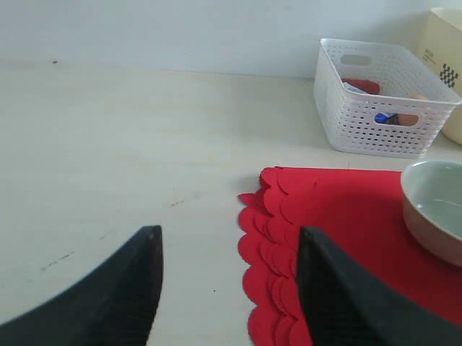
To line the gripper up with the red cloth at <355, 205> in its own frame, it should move 13.5 centimeters to the right and 11.4 centimeters down.
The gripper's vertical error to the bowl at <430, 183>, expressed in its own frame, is 8.8 centimeters down.
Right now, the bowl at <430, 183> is 33.7 centimeters from the gripper tips.
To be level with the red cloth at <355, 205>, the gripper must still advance 24.6 centimeters.
